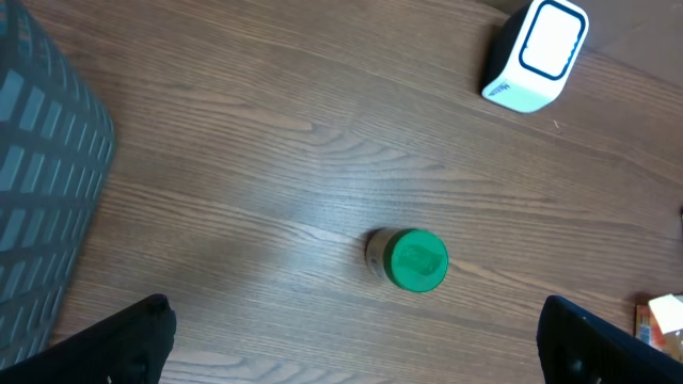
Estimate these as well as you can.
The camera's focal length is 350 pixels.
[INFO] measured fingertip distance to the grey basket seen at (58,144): 25.0cm.
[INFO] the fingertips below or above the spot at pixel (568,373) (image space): Above.
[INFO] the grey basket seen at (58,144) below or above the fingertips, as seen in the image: Above.
